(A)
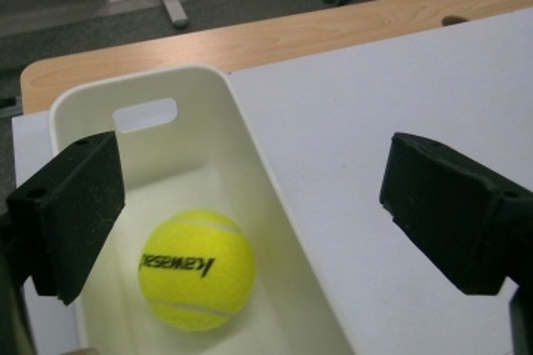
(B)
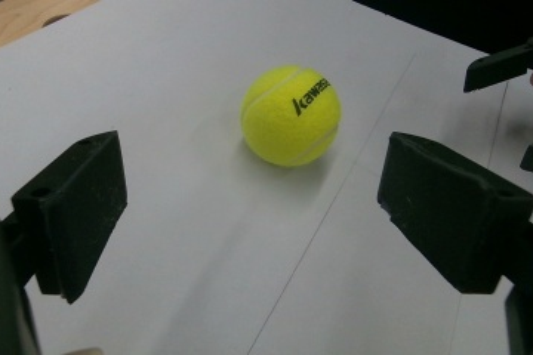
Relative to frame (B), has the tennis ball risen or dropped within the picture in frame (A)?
Dropped
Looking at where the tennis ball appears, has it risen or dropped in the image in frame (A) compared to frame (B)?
Dropped
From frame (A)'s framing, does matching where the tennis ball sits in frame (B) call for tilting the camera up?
No
